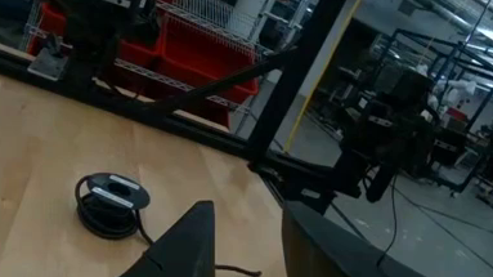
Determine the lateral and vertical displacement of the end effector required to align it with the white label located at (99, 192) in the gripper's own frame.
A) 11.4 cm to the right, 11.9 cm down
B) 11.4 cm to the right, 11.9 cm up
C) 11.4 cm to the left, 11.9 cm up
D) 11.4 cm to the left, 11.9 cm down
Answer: D) 11.4 cm to the left, 11.9 cm down
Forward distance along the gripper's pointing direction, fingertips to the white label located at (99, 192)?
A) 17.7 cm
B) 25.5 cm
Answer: B) 25.5 cm
